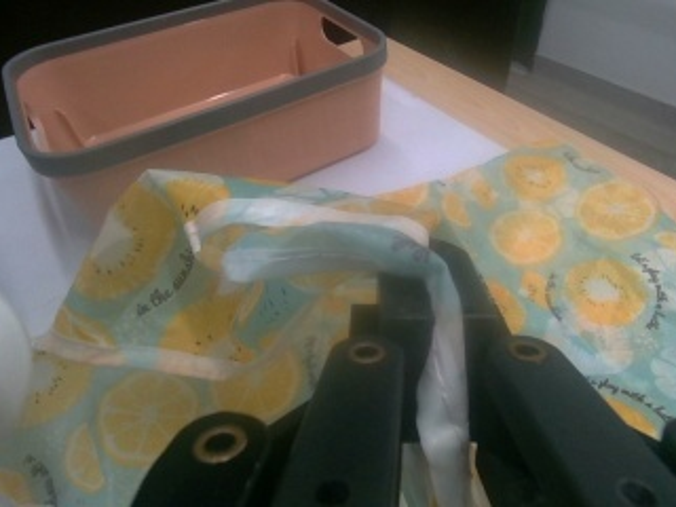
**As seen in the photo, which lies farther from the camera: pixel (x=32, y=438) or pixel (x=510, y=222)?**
Of pixel (x=32, y=438) and pixel (x=510, y=222), the one with the larger depth is pixel (x=510, y=222).

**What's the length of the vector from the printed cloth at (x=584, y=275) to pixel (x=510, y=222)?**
The printed cloth at (x=584, y=275) and pixel (x=510, y=222) sit about 0.063 m from each other.

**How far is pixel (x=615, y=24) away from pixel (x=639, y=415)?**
The vector from pixel (x=615, y=24) to pixel (x=639, y=415) has a length of 1.627 m.

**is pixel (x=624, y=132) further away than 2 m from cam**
No

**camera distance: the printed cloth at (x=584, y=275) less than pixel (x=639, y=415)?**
No

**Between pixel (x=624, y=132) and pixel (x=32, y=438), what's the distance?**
Pixel (x=624, y=132) and pixel (x=32, y=438) sit about 1.708 m from each other.

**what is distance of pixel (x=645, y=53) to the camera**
The camera sees pixel (x=645, y=53) at a depth of 1.379 m.

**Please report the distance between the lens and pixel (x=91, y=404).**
Measured from the camera, pixel (x=91, y=404) is 0.227 m away.

